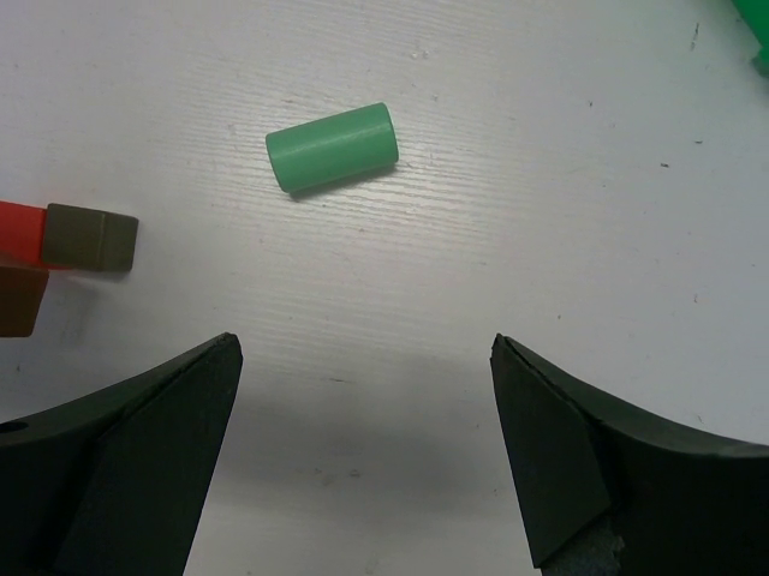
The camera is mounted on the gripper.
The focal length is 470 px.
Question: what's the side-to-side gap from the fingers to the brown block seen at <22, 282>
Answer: 140 mm left.

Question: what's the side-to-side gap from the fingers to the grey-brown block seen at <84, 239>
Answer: 135 mm left.

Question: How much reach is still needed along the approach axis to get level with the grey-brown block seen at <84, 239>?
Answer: 75 mm.

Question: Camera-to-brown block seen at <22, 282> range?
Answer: 187 mm.

